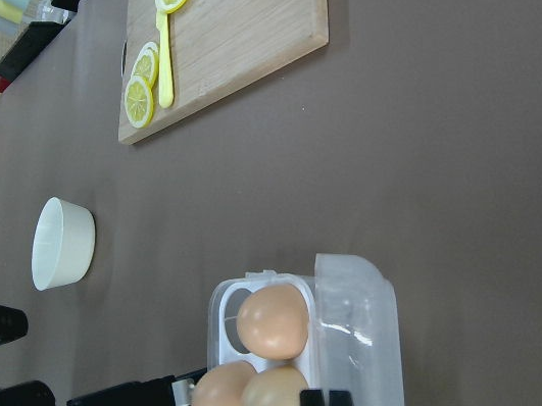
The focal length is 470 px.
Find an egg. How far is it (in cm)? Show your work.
Pixel: (274, 316)
Edges: (273, 286), (273, 359)
Size in pixels = 359 - 286 = 73 px
Physical size ~ 3.6 cm
Distance = focal length * physical size / size in pixels = 470 * 3.6 / 73 = 23.2 cm
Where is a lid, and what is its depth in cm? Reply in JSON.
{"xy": [355, 298], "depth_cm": 19.4}
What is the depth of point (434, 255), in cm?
25.6
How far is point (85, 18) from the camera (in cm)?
82.0
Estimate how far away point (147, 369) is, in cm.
45.9
